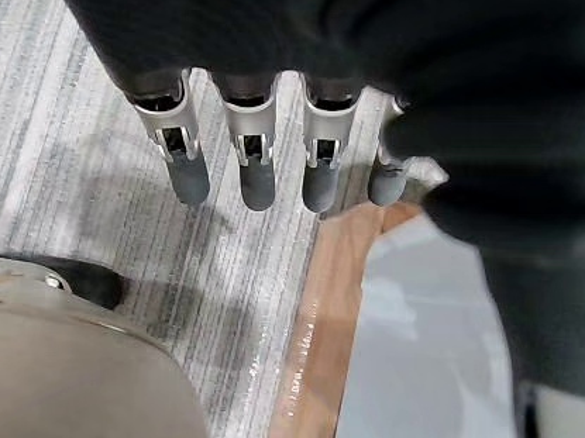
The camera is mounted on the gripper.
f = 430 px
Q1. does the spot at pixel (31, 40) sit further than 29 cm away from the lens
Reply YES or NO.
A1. YES.

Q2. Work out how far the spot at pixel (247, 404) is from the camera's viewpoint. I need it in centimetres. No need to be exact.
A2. Approximately 56 cm.

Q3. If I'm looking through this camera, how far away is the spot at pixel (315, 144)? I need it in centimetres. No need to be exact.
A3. Approximately 17 cm.

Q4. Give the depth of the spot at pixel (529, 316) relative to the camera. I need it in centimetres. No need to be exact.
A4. Approximately 6 cm.

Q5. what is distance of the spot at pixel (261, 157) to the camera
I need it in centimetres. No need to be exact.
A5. Approximately 18 cm.

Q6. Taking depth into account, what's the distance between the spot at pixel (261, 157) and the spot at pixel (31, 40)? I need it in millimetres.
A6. Approximately 514 mm.

